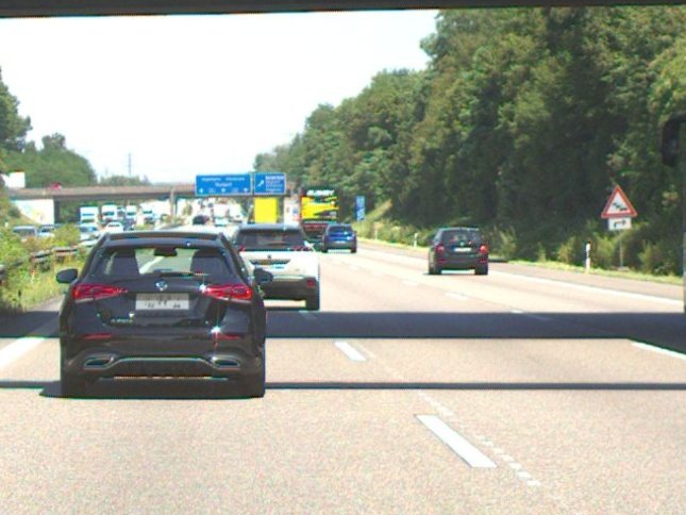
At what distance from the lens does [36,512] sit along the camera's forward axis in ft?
61.8

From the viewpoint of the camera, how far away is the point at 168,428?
26.6 m

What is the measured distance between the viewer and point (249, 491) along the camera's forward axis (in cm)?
2042

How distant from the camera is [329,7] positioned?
57.7 meters

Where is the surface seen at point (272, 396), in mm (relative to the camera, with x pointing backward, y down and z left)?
(-29823, 1132, 574)

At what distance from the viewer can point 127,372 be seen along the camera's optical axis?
2921cm

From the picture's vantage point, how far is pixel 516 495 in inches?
792

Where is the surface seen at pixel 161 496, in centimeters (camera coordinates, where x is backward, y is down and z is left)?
(-1990, 129, 99)

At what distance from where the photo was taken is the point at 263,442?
25055 millimetres

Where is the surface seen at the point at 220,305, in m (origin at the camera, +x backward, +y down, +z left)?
(-29.11, 0.39, 0.98)

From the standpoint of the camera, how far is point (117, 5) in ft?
186

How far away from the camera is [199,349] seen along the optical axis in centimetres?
2904
